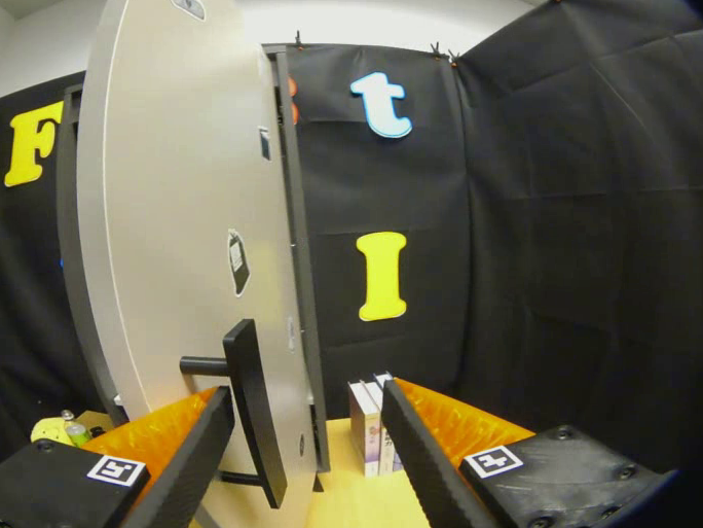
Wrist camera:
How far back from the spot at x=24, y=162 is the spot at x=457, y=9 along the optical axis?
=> 40.4 cm
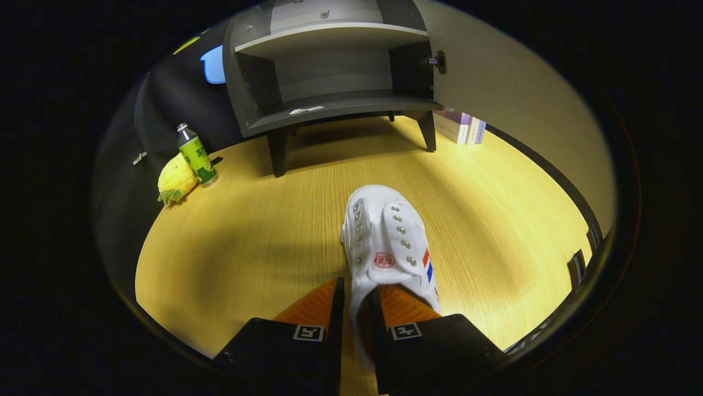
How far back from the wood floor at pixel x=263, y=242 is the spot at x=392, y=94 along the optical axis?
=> 10.9 cm
